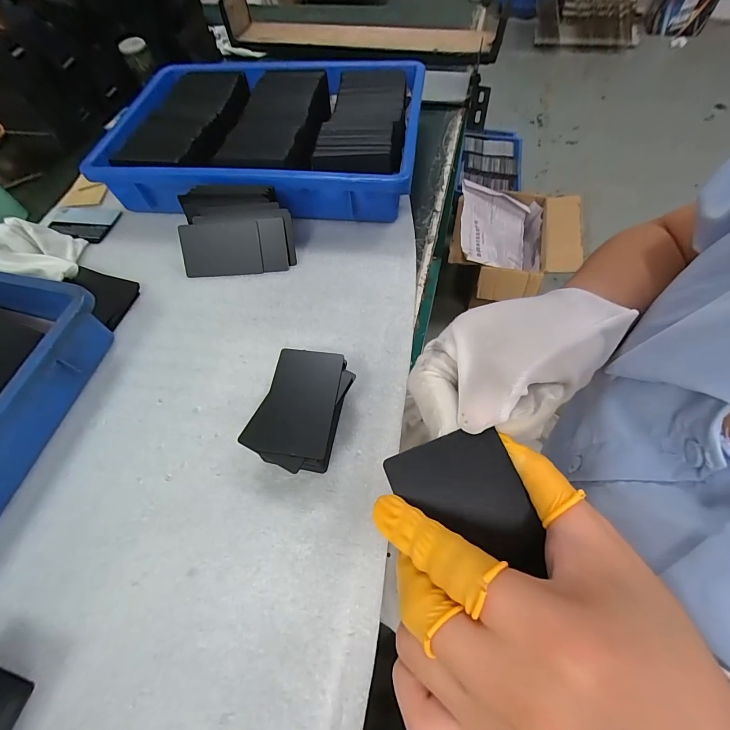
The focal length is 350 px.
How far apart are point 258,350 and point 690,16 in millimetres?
2668

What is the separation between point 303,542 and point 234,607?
0.061 meters

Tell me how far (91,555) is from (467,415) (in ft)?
0.977

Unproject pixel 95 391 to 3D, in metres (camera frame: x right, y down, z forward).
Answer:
(-0.248, 0.024, 0.326)

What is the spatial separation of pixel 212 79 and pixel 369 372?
0.464 metres

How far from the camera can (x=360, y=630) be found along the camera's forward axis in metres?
0.238

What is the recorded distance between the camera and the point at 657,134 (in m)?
1.536

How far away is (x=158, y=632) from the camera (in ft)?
0.793

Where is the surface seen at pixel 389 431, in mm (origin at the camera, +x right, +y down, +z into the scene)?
(21, 55, 296)

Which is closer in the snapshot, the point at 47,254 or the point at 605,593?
the point at 605,593

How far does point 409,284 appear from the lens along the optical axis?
0.366 meters

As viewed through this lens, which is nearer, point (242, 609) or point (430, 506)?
point (430, 506)

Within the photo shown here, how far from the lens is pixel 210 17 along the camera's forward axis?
0.707 metres

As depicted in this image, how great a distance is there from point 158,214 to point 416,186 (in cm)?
31.7

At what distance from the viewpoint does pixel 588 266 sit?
276 millimetres

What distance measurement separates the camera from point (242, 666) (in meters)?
0.231

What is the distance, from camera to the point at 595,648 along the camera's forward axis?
97 millimetres

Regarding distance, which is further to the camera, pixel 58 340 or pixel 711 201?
pixel 58 340

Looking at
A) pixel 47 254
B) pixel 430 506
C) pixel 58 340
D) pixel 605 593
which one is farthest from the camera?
pixel 47 254

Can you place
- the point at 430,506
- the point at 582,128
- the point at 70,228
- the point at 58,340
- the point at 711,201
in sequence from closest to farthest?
the point at 430,506 < the point at 711,201 < the point at 58,340 < the point at 70,228 < the point at 582,128

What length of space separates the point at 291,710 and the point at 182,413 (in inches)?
8.96

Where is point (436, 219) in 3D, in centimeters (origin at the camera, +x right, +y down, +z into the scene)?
(8.3, -16.8, 40.9)

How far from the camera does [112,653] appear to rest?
9.36 inches
